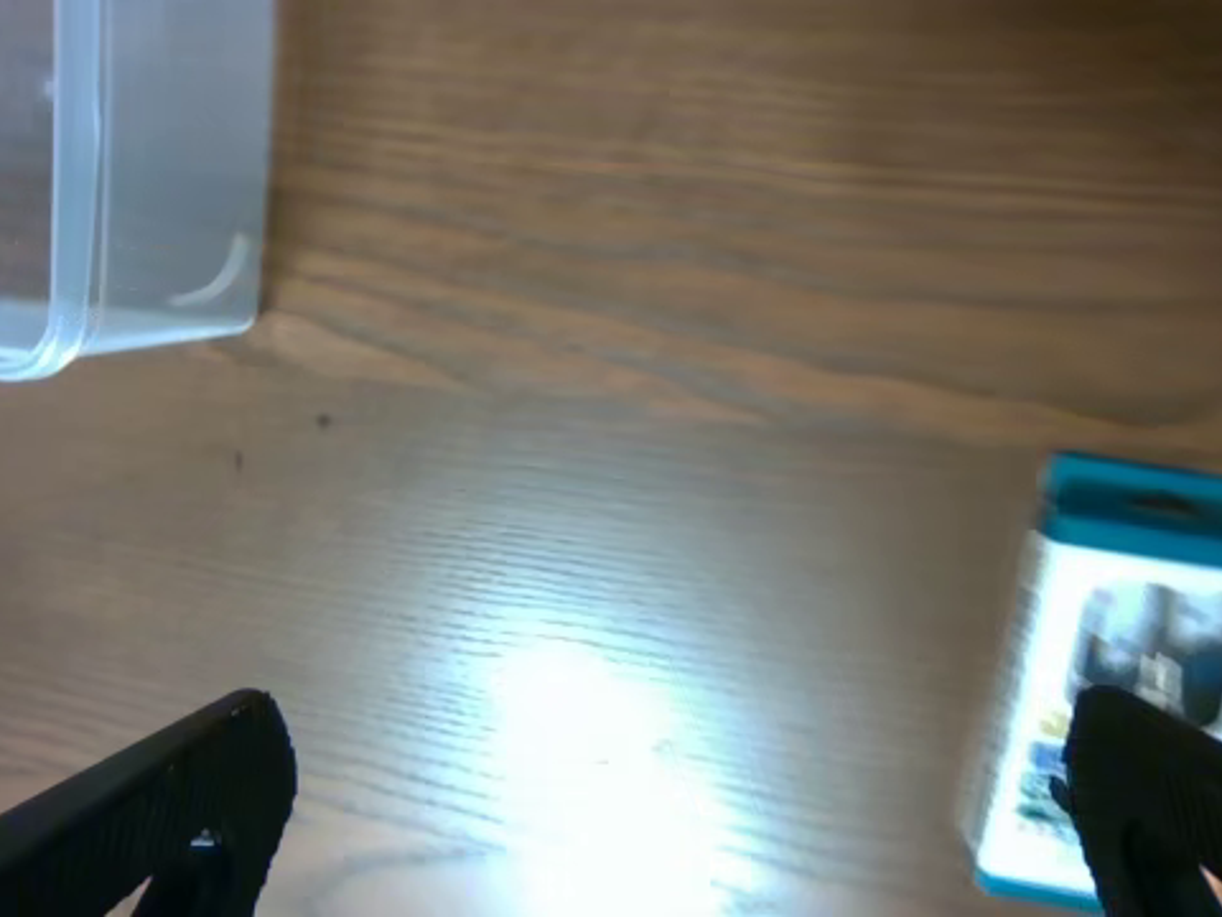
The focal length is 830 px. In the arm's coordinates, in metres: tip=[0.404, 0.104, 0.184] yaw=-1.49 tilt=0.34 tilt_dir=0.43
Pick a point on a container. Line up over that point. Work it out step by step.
Container: pixel (62, 115)
Going straight down, the gripper lands at: (732, 491)
Offset right in the picture ≈ -0.157 m
Offset up in the picture ≈ 0.103 m
Picture right, in the arm's axes = (cos(yaw), sin(yaw)) = (cos(-1.49), sin(-1.49)) = (0.081, -0.997)
Picture up, in the arm's axes = (-sin(yaw), cos(yaw)) = (0.997, 0.081)
Move = offset right * picture right + offset up * picture up = -0.157 * (0.081, -0.997) + 0.103 * (0.997, 0.081) = (0.090, 0.165) m
Target = tip + move = (0.404, 0.104) + (0.090, 0.165) = (0.494, 0.269) m
Distance to move = sqrt(0.090^2 + 0.165^2) = 0.188 m
Lined up before moving (within 0.02 m)? 0.188 >= 0.02, so no
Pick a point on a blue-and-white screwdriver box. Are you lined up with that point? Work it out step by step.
Blue-and-white screwdriver box: pixel (1169, 582)
Going straight down, the gripper lands at: (732, 491)
Offset right in the picture ≈ 0.137 m
Offset up in the picture ≈ -0.022 m
Picture right, in the arm's axes = (cos(yaw), sin(yaw)) = (cos(-1.49), sin(-1.49)) = (0.081, -0.997)
Picture up, in the arm's axes = (-sin(yaw), cos(yaw)) = (0.997, 0.081)
Move = offset right * picture right + offset up * picture up = 0.137 * (0.081, -0.997) + (-0.022) * (0.997, 0.081) = (-0.011, -0.138) m
Target = tip + move = (0.404, 0.104) + (-0.011, -0.138) = (0.393, -0.034) m
Distance to move = sqrt((-0.011)^2 + (-0.138)^2) = 0.138 m
Lined up (within 0.02 m)? 0.138 >= 0.02, so no
